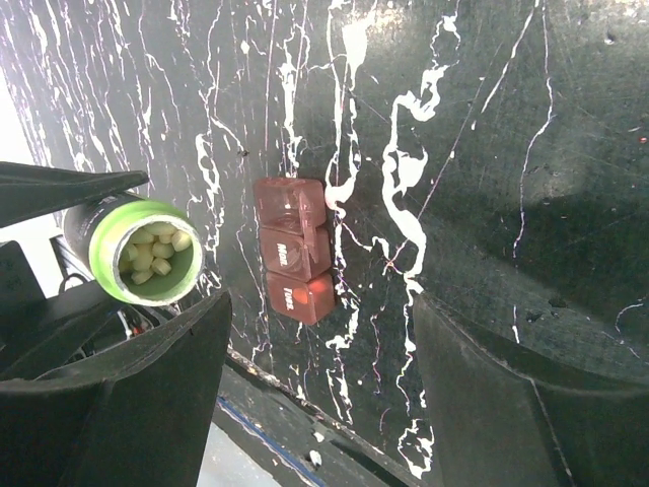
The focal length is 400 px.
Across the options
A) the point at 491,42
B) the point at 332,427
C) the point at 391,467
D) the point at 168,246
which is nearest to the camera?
the point at 491,42

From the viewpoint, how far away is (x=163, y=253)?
0.623 ft

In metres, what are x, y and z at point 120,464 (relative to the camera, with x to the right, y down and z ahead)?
(-0.036, 0.039, 0.070)

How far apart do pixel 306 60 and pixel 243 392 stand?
0.329 meters

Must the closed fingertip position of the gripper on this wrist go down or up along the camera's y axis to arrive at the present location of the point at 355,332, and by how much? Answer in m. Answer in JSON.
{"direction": "down", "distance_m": 0.033}

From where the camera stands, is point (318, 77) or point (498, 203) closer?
point (498, 203)

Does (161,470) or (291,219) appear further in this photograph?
(291,219)

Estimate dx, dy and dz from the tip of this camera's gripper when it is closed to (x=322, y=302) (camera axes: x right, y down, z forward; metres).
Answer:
(0.000, 0.013, 0.089)

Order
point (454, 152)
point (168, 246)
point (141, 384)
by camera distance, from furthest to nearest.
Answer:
point (168, 246) > point (454, 152) > point (141, 384)

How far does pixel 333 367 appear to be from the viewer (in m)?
0.279

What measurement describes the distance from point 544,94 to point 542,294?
0.077 meters

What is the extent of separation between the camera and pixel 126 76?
0.337 m

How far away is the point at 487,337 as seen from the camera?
9.8cm

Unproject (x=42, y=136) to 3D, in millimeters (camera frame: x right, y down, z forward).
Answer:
(-413, -162, 573)

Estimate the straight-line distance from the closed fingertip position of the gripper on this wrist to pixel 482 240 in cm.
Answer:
7.5

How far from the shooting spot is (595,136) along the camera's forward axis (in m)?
0.130

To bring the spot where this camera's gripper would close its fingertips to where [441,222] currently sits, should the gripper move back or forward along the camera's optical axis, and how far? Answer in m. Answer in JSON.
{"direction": "forward", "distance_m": 0.031}

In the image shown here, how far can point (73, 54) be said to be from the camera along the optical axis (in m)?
0.395

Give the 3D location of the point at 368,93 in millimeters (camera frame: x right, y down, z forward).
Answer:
(20, -71, 183)

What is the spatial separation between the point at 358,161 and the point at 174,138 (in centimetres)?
18.5

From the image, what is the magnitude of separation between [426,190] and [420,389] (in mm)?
117

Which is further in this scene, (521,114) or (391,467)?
(391,467)

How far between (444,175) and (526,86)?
4.6cm

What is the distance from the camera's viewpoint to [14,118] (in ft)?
2.114

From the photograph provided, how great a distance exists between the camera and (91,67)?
1.240ft

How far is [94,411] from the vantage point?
0.061 metres

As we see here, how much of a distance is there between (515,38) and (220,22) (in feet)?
0.564
